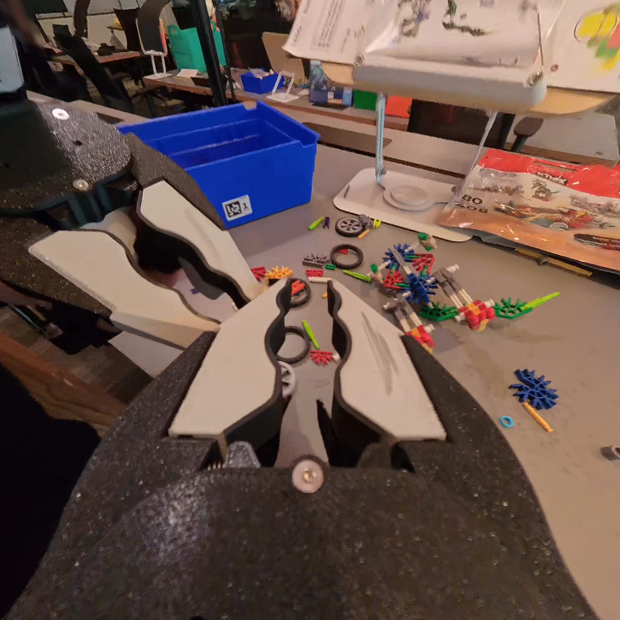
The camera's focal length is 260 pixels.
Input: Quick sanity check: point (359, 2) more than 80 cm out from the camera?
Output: no
